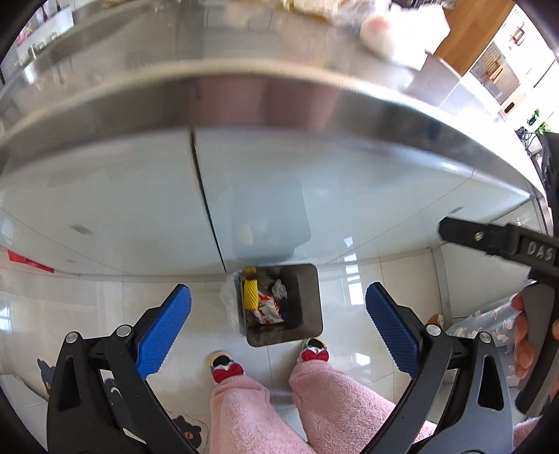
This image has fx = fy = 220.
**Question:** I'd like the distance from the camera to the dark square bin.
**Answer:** I'd say 52.1 centimetres.

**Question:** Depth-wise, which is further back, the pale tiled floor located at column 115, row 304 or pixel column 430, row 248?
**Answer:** Pixel column 430, row 248 lies farther out.

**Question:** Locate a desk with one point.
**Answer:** column 280, row 94

